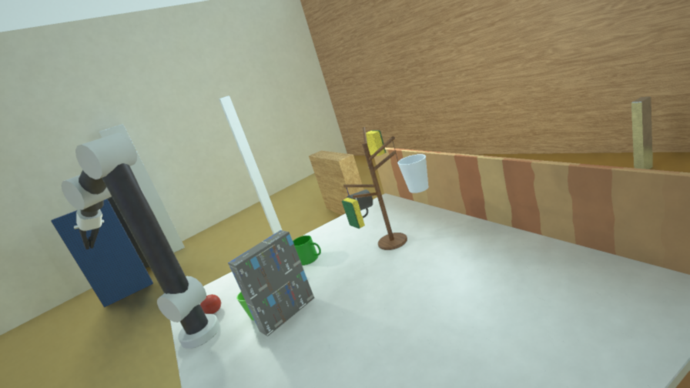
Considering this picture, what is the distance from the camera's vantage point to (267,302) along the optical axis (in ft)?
3.83

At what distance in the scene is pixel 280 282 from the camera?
119.6cm

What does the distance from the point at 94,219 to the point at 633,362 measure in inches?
60.97

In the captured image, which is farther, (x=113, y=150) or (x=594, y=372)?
(x=113, y=150)

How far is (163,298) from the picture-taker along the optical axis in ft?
3.88

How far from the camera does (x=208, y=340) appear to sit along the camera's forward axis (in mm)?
1242

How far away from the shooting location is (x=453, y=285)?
1133 millimetres

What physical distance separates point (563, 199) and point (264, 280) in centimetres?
93.7

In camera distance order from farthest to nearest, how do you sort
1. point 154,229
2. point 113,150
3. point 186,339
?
1. point 186,339
2. point 154,229
3. point 113,150

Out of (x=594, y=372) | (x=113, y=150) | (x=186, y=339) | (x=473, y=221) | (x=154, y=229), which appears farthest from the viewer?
(x=473, y=221)

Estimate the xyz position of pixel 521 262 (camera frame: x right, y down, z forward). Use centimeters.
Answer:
(53.9, 21.0, 113.9)

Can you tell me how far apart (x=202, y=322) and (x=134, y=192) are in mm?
486

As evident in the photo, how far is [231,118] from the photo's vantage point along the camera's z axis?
2.79 m

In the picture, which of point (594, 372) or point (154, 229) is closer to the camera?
point (594, 372)

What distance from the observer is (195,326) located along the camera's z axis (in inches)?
48.82

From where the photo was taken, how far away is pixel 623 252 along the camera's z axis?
1.03 metres

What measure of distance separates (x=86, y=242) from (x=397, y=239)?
1.14 metres

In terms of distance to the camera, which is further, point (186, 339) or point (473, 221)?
point (473, 221)

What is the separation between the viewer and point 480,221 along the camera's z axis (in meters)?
1.44

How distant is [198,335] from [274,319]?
0.27m

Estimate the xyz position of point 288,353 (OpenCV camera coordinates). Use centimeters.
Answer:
(-16.2, 45.8, 107.1)

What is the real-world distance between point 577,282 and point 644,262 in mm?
182

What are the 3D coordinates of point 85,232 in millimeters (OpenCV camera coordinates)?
(-908, 133, 1305)
